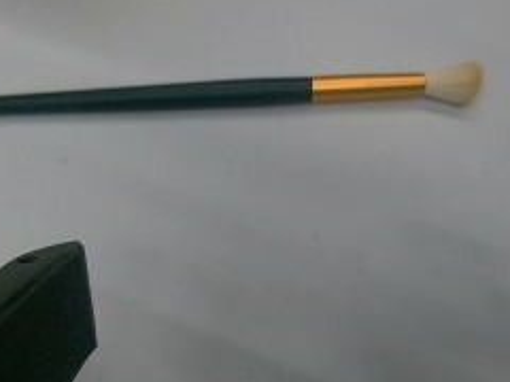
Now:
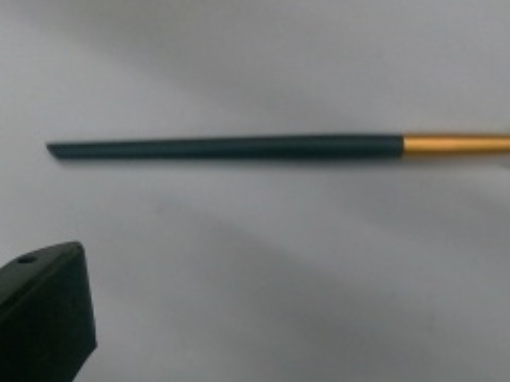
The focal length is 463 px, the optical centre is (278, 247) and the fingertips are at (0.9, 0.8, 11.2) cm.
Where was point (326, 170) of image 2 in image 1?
[236, 116]
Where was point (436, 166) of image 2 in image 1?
[350, 110]
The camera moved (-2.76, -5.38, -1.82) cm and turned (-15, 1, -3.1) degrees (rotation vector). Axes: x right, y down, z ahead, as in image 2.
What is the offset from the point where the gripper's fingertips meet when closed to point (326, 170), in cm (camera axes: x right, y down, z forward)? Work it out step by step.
Match in image 1: (236, 116)
Lens distortion: small
With the camera's turn undone = (236, 116) rotated by (15, -1, 3.1) degrees = (234, -32)
Disparity in y = -32 - 170 = -202 px
Pixels from centre = -32 - 247 = -279 px
Depth = (focal length * move down - pixels from centre * move ahead) / disparity = (463 * (-5.38) - (-279) * (-1.82)) / (-202) = (-2490.94 - 507.78) / (-202) = -2998.72 / (-202) = 14.8 cm
Right of the camera = (x - centre x) * depth / focal length = (326 - 278) * 14.8 / 463 = 1.5 cm
Down from the camera = (y - centre y) * depth / focal length = (170 - 247) * 14.8 / 463 = -2.5 cm
Offset = (right, down, depth) - fingertips = (1.5, -2.5, 14.8) - (0.9, 0.8, 11.2) = (0.6, -3.3, 3.6) cm
Is that point where the fingertips would close? no
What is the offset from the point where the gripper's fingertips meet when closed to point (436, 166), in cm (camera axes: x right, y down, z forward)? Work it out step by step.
Match in image 1: (350, 110)
Lens distortion: small
With the camera's turn undone = (350, 110) rotated by (15, -1, 3.1) degrees = (362, -31)
Disparity in y = -31 - 166 = -197 px
Pixels from centre = -31 - 247 = -278 px
Depth = (focal length * move down - pixels from centre * move ahead) / disparity = (463 * (-5.38) - (-278) * (-1.82)) / (-197) = (-2490.94 - 505.96) / (-197) = -2996.9 / (-197) = 15.2 cm
Right of the camera = (x - centre x) * depth / focal length = (436 - 278) * 15.2 / 463 = 5.2 cm
Down from the camera = (y - centre y) * depth / focal length = (166 - 247) * 15.2 / 463 = -2.7 cm
Offset = (right, down, depth) - fingertips = (5.2, -2.7, 15.2) - (0.9, 0.8, 11.2) = (4.3, -3.5, 4.0) cm
Is that point where the fingertips would close? no
